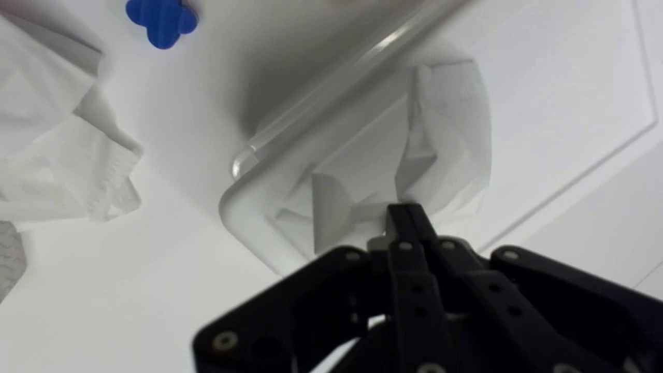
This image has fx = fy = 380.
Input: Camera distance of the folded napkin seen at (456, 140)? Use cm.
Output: 17.9
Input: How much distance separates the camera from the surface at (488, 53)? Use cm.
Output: 24.9
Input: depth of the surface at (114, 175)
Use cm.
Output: 30.6
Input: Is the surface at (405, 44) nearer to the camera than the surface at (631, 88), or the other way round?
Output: surface at (405, 44)
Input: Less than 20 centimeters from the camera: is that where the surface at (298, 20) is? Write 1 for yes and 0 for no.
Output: 0
